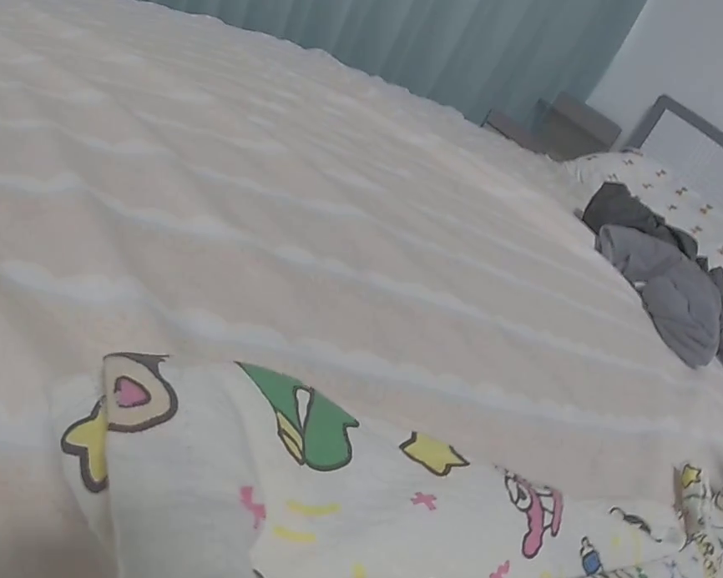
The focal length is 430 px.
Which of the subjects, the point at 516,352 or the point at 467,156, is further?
the point at 467,156

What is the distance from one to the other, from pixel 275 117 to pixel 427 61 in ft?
3.960

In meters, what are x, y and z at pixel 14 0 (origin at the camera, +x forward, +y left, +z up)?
(0.524, 0.545, 0.546)

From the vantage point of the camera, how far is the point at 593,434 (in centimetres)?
29.9

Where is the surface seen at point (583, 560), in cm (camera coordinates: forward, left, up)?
(17.0, -10.6, -11.2)

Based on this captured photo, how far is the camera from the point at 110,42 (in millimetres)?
449

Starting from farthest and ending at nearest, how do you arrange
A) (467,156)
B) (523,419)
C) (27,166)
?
(467,156)
(523,419)
(27,166)

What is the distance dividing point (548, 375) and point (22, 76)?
49.9cm

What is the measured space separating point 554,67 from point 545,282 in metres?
1.658

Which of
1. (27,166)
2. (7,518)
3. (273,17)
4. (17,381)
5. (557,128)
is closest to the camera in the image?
(7,518)

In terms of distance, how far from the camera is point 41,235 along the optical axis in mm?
167

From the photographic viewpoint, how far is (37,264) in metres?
0.154

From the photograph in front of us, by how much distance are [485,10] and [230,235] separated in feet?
5.146

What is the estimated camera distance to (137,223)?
210 millimetres

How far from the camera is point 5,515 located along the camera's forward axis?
8.2 cm

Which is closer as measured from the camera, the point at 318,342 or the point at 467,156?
the point at 318,342

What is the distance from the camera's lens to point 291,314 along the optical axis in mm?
218

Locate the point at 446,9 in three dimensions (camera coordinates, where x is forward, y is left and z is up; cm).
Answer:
(135.8, -32.6, 90.2)

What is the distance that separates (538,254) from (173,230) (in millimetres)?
448

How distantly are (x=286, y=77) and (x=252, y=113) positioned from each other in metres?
0.261

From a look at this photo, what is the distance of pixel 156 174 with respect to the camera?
0.836 feet

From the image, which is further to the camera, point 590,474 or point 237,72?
point 237,72

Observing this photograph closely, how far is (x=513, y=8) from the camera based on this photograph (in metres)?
1.434
